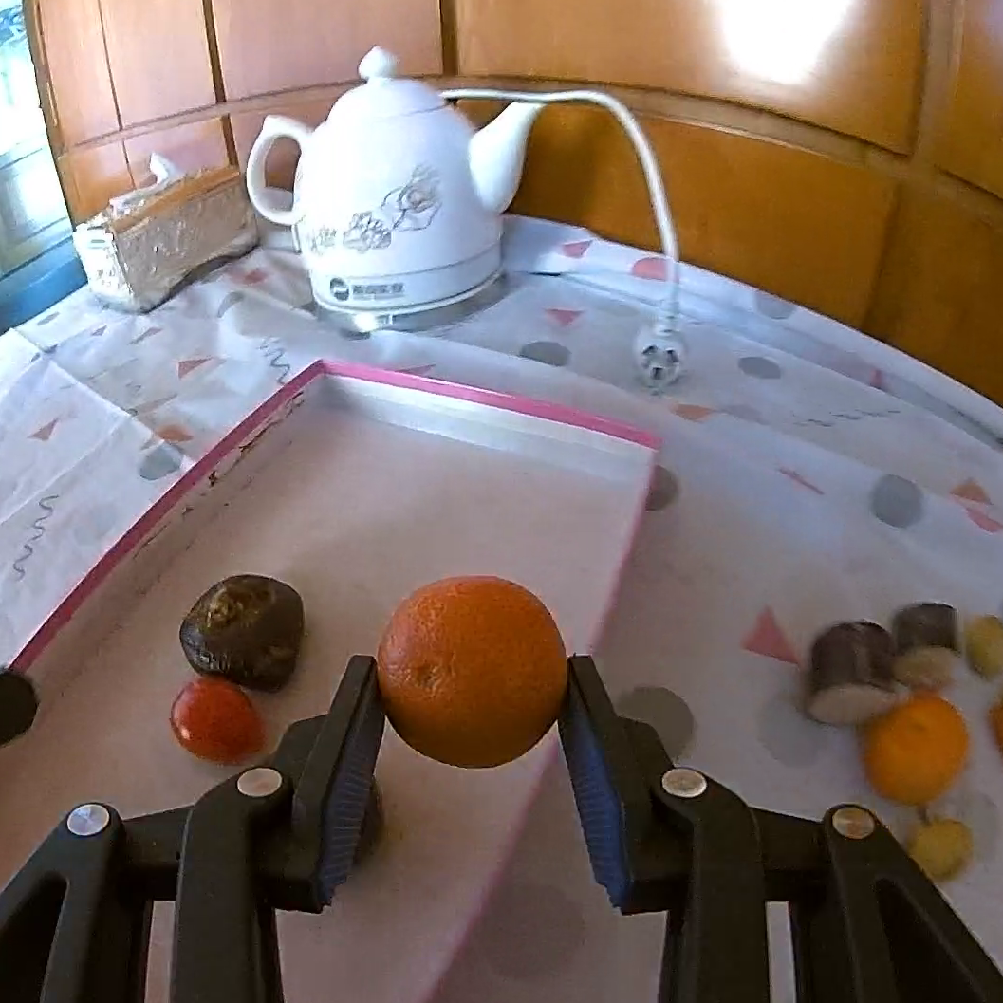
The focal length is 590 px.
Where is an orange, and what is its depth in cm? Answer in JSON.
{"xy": [471, 670], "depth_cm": 9.9}
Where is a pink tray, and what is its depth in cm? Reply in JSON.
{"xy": [483, 409], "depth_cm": 27.6}
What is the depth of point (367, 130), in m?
0.310
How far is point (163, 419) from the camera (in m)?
0.330
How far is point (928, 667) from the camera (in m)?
0.174
